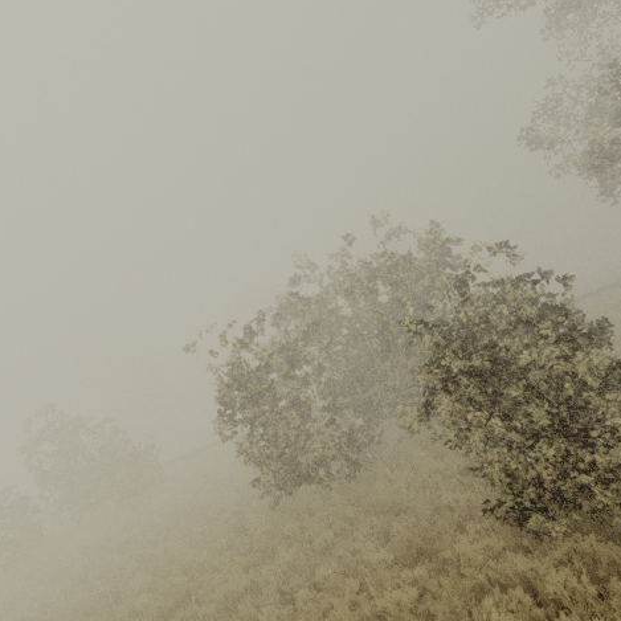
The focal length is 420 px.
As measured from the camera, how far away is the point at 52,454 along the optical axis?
24.0 meters

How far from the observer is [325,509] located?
40.3ft

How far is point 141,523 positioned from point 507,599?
663 inches

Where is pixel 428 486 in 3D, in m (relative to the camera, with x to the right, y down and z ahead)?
(2.83, 4.34, 11.02)

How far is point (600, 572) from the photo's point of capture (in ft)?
19.6

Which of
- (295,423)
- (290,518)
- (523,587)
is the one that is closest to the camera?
(523,587)

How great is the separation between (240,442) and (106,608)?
18.6 ft

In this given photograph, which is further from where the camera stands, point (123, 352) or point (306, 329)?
point (123, 352)

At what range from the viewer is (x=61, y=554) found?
18.7 metres

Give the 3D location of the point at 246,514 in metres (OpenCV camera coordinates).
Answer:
(-2.23, 6.87, 14.45)

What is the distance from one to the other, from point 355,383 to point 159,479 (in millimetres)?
17961

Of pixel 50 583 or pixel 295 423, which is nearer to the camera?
pixel 295 423

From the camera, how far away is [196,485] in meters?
22.3

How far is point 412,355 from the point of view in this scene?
46.3 feet

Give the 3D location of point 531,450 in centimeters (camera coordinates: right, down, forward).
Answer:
(313, 201, 655)

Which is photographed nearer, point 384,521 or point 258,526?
point 384,521

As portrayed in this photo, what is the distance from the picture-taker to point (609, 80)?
36.7 feet

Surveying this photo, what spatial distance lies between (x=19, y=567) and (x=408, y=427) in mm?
22561

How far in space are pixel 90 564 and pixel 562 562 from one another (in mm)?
15786

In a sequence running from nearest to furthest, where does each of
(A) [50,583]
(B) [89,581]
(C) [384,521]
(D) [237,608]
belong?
(D) [237,608], (C) [384,521], (B) [89,581], (A) [50,583]

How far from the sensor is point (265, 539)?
10806mm

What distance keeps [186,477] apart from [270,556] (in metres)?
17.4

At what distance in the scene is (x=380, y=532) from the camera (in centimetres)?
967
